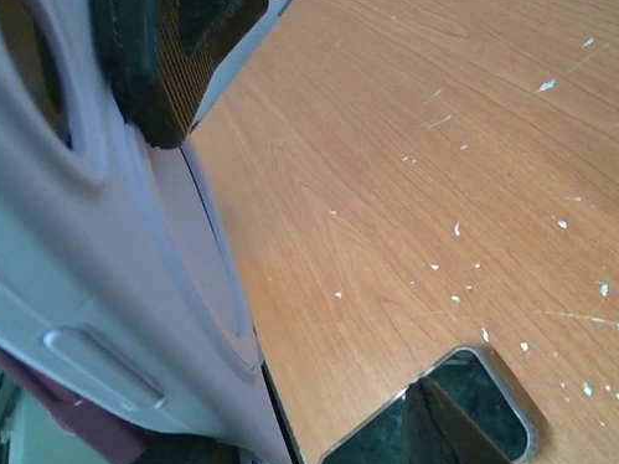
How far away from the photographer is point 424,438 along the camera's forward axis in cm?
8.1

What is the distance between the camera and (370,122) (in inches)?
18.14

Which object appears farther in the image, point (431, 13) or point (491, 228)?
point (431, 13)

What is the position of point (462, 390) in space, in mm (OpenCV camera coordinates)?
(94, 97, 295)

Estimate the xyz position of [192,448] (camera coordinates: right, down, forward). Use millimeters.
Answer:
(-16, 30, 67)

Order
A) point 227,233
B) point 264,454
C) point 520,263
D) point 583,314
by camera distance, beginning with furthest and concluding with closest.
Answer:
point 227,233, point 520,263, point 583,314, point 264,454

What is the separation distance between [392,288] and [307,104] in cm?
26.2

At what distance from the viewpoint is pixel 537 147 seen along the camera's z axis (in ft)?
1.085

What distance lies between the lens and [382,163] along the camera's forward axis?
1.407 feet

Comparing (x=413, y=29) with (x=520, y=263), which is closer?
(x=520, y=263)

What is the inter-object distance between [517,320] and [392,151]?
18.8 cm

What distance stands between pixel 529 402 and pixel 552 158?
0.520ft

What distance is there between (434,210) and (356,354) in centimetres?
12.6

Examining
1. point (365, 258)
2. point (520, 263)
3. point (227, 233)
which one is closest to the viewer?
point (520, 263)

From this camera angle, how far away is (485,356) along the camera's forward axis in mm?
304

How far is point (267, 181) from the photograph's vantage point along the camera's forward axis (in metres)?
0.544

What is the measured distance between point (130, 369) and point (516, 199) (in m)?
0.317

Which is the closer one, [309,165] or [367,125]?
[367,125]

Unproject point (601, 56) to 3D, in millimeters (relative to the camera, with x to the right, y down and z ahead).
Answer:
(198, -119, 321)

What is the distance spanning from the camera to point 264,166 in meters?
0.557

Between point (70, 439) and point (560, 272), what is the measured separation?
63.8cm

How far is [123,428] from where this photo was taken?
6.9cm

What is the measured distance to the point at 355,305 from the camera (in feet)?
1.286
